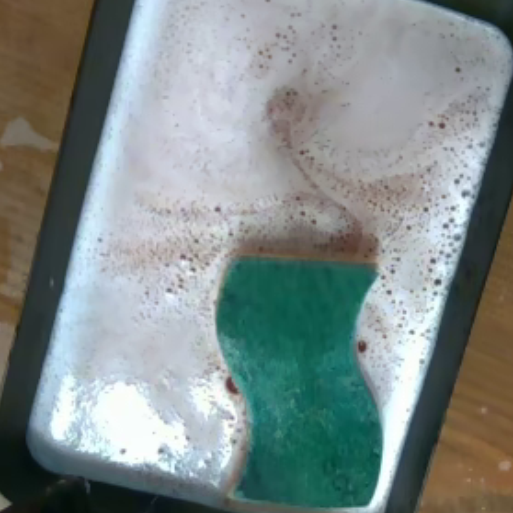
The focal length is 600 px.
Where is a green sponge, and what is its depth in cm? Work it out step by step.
Pixel: (291, 298)
Opposite edges: (295, 260), (304, 506)
Size in pixels = √((304 - 295)² + (506 - 260)²) = 246 px
True size ≈ 11.6 cm
Distance = focal length × true size / size in pixels = 600 × 11.6 / 246 = 28.3 cm
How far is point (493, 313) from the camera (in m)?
0.31
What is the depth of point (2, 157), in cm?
26.8
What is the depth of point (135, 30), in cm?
25.7
